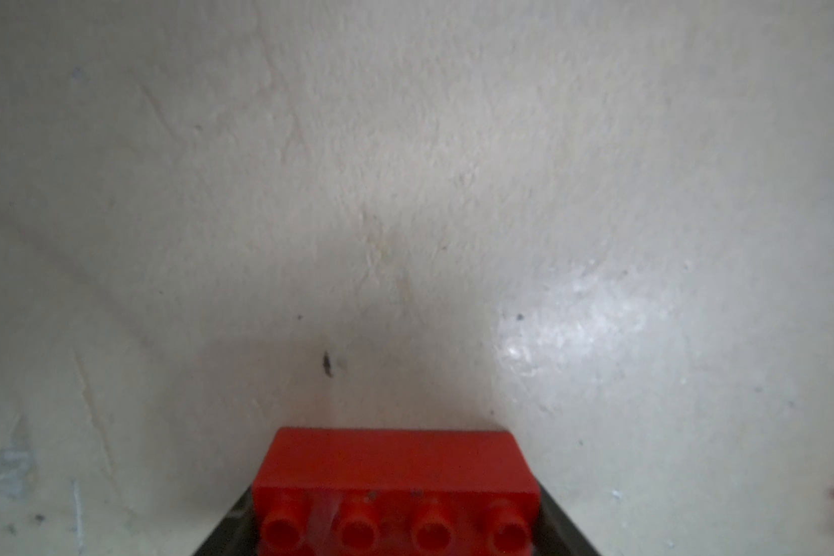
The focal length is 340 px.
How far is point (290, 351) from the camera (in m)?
0.087
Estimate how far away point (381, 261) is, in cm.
8.1
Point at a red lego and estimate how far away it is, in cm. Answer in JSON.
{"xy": [392, 513], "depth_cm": 7.4}
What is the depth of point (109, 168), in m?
0.076
